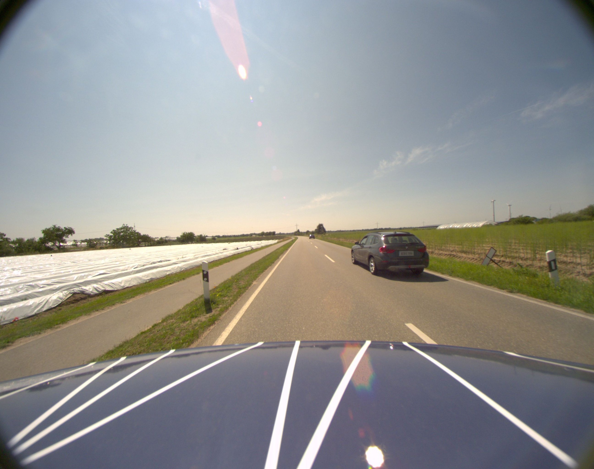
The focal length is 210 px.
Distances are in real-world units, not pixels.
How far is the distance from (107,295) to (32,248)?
2759 inches

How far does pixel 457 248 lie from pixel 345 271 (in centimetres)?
460

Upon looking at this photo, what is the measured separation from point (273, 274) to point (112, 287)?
736 cm

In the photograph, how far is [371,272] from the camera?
8.10 m

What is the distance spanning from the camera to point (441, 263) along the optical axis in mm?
4871

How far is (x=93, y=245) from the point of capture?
66225 mm

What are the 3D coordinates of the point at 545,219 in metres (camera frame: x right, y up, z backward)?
(90.19, 6.44, -75.90)

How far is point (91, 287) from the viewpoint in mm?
10121

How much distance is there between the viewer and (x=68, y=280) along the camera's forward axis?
452 inches

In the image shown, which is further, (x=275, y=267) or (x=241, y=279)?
(x=275, y=267)

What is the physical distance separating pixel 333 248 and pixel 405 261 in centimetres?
1719

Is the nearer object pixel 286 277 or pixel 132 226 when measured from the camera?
pixel 286 277

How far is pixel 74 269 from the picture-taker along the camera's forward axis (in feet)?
56.1

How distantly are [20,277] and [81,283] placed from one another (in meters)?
9.06

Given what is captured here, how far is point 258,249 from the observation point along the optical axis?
32001mm

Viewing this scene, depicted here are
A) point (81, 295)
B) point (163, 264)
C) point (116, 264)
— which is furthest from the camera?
point (116, 264)

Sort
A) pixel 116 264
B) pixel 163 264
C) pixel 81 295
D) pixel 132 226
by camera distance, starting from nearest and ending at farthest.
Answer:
pixel 81 295, pixel 163 264, pixel 116 264, pixel 132 226

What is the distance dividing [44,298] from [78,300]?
187 centimetres

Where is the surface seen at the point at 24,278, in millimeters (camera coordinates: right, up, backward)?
(-18344, -2775, -13968)

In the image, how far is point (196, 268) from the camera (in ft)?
52.7

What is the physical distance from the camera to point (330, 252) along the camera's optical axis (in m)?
18.3

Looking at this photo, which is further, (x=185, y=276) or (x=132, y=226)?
(x=132, y=226)

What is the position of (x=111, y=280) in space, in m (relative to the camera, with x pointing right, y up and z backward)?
(-10.01, -2.37, -11.21)
